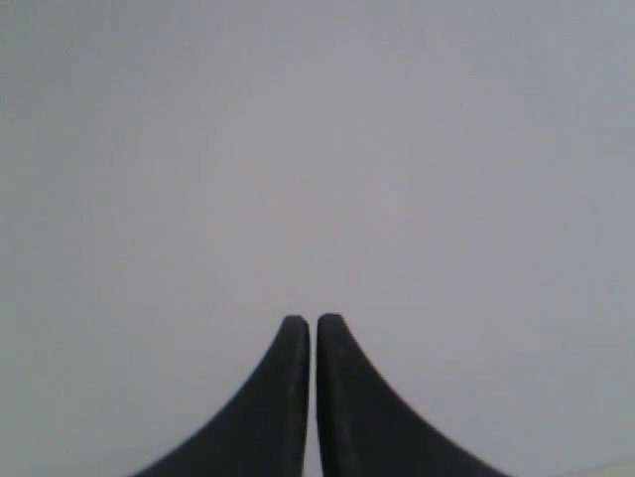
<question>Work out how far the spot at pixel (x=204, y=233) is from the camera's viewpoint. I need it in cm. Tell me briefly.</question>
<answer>The z-distance from the camera to the spot at pixel (x=204, y=233) is 66.3 cm.</answer>
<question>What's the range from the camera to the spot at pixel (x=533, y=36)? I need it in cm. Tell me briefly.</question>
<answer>The range from the camera to the spot at pixel (x=533, y=36) is 64.3 cm.</answer>
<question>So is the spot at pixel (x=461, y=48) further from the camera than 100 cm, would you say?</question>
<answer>no</answer>
